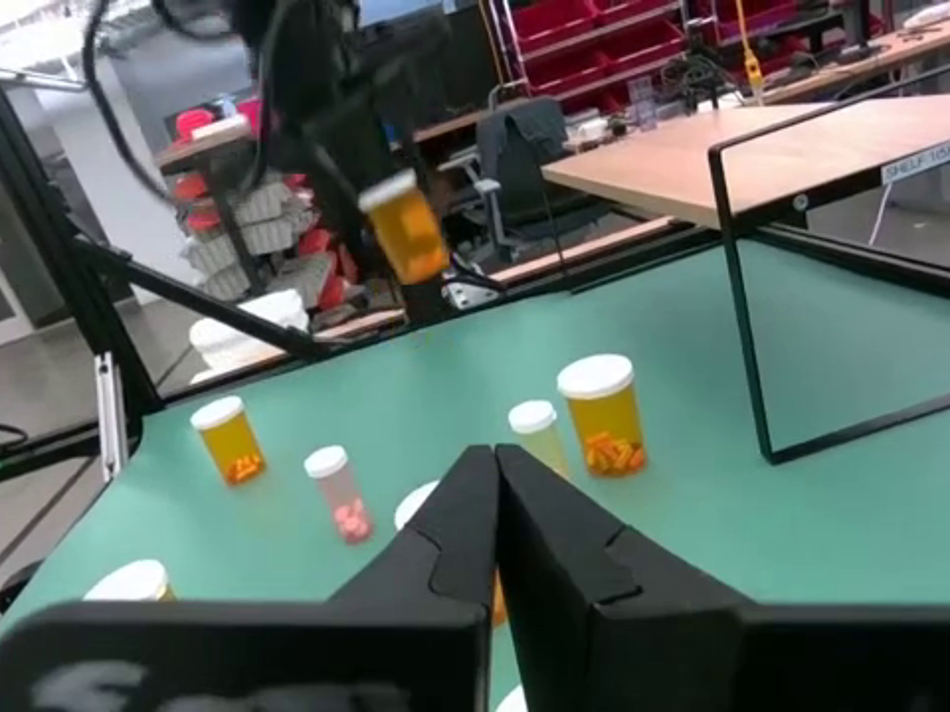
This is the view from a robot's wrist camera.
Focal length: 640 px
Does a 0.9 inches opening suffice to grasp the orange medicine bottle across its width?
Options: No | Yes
No

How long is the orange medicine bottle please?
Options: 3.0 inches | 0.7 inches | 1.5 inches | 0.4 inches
3.0 inches

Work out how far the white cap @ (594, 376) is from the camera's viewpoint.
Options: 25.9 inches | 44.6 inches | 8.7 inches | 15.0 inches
15.0 inches

